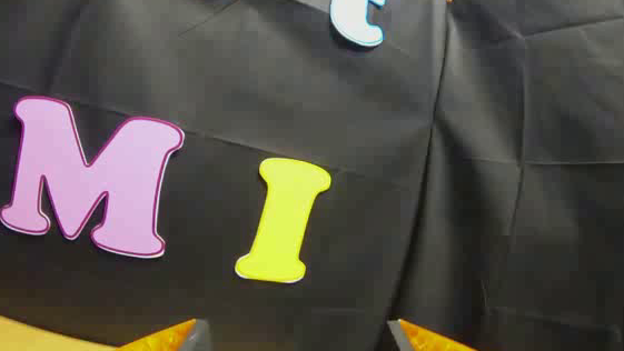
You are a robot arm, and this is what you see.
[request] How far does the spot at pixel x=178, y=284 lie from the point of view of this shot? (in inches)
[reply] 28 inches
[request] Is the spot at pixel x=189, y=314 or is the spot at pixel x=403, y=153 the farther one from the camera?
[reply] the spot at pixel x=403, y=153
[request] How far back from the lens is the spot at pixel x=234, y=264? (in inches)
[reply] 30 inches
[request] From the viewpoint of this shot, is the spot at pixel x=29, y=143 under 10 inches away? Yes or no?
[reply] no
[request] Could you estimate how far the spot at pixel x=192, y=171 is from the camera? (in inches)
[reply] 28 inches
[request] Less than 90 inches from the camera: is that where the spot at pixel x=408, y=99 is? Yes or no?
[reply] yes
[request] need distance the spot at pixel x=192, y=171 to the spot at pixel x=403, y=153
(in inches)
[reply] 22 inches
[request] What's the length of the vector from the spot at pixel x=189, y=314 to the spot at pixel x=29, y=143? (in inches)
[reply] 22 inches
